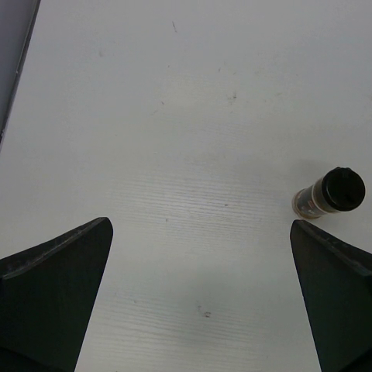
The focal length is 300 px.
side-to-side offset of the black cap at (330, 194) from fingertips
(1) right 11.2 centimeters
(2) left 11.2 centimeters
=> 1
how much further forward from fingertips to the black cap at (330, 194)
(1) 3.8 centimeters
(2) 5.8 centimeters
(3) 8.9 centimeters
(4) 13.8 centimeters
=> 3
